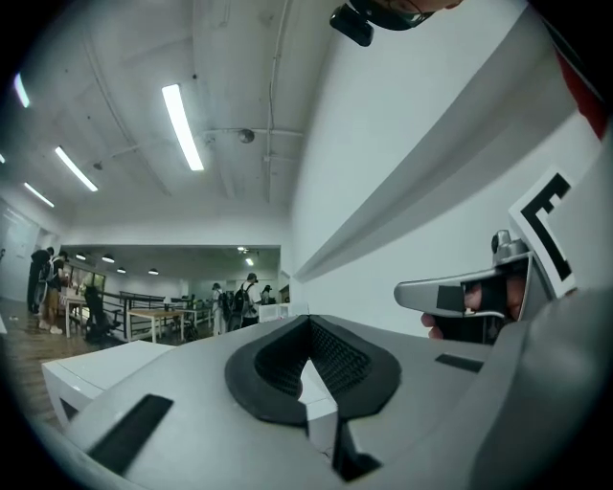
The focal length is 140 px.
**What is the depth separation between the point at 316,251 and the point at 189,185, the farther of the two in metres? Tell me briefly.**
by 1.19 metres

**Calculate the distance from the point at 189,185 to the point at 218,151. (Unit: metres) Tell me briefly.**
Around 1.30 metres.

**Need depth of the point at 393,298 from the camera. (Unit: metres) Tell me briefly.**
0.60 metres.

